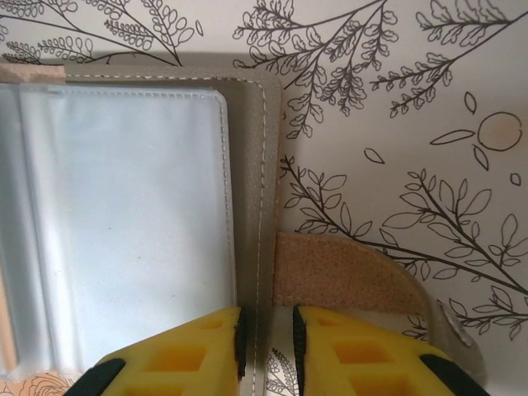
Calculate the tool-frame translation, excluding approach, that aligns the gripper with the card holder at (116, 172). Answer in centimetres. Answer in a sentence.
Shift 4.2 cm to the left and 4.1 cm up.
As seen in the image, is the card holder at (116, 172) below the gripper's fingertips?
No.
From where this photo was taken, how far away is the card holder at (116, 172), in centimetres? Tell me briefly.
Approximately 8.8 cm.
